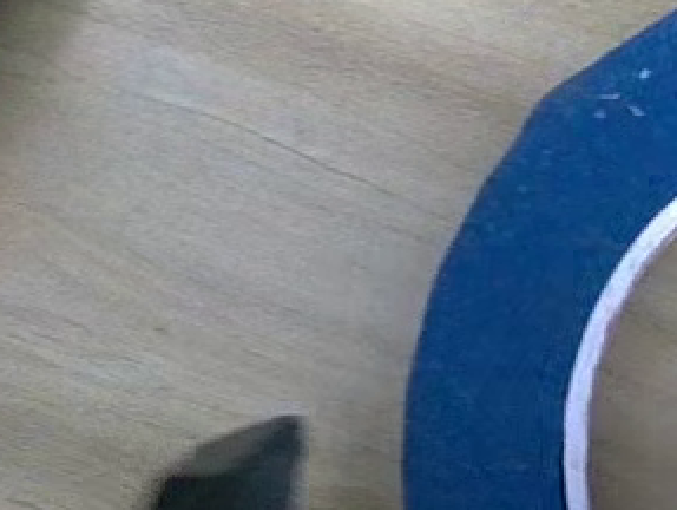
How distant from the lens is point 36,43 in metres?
0.140

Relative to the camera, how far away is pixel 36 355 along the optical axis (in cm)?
13.2

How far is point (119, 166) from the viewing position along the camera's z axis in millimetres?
134

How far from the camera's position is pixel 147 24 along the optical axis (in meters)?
0.136

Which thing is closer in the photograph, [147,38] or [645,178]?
[645,178]

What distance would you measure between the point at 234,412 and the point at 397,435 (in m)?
0.022

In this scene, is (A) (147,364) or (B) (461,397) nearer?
(B) (461,397)

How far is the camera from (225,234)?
128mm

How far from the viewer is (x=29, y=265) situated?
0.135 metres

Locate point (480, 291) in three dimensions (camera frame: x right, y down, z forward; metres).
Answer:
(0.016, 0.004, 0.101)

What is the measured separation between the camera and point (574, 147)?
0.104 metres

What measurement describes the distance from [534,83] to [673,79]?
23mm

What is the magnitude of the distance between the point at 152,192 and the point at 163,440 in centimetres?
3.4

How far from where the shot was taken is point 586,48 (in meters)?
0.120

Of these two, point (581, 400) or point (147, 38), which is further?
point (147, 38)

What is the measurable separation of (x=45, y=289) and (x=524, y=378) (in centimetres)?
7.0

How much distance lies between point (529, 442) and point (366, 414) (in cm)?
2.8

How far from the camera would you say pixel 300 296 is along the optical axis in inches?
4.87

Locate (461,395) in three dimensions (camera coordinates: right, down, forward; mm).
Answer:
(14, 15, 100)

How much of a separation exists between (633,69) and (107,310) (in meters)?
0.075

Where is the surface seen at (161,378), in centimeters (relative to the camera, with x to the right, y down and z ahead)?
(-2.3, 1.7, 12.7)
